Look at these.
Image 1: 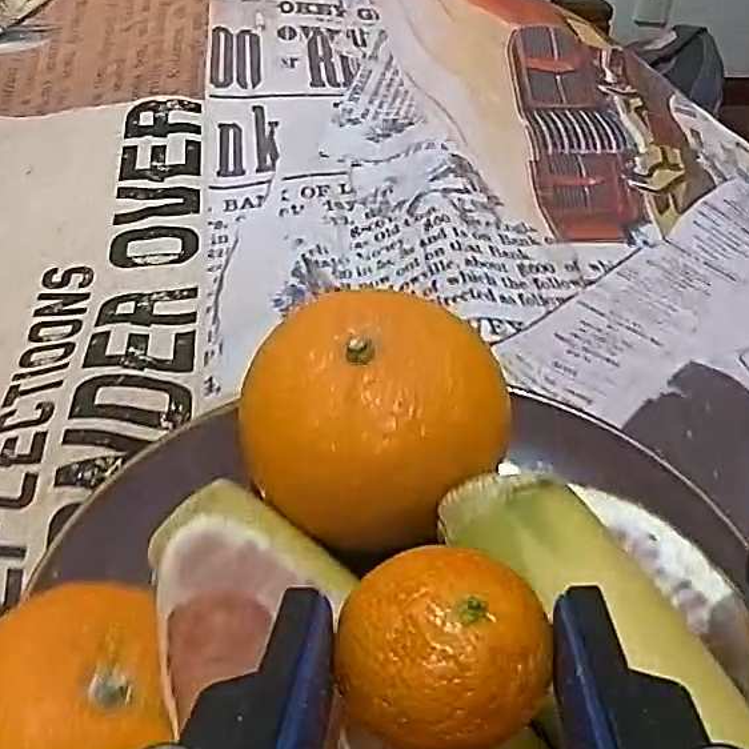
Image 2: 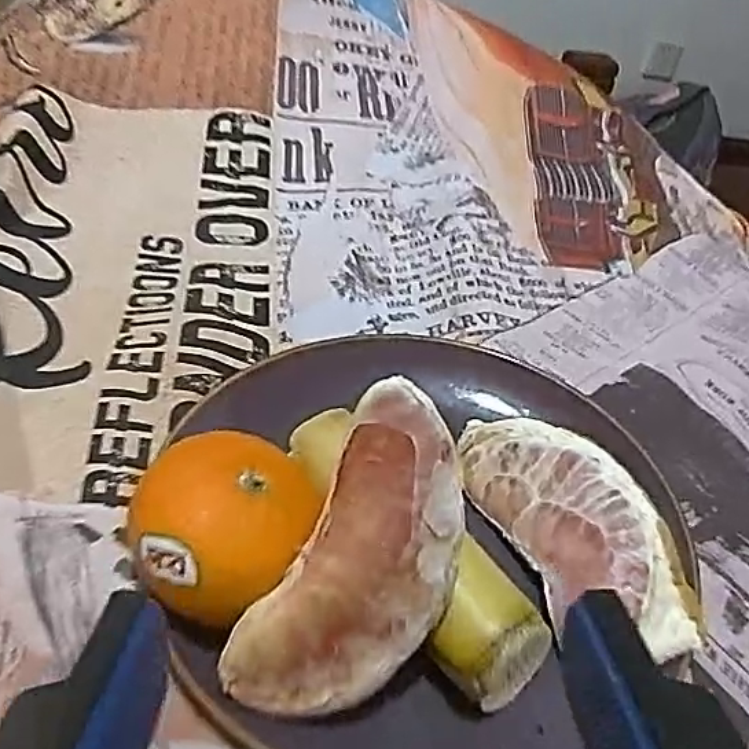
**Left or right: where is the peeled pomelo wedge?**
Right

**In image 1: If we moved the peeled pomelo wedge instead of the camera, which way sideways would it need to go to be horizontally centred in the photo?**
Right

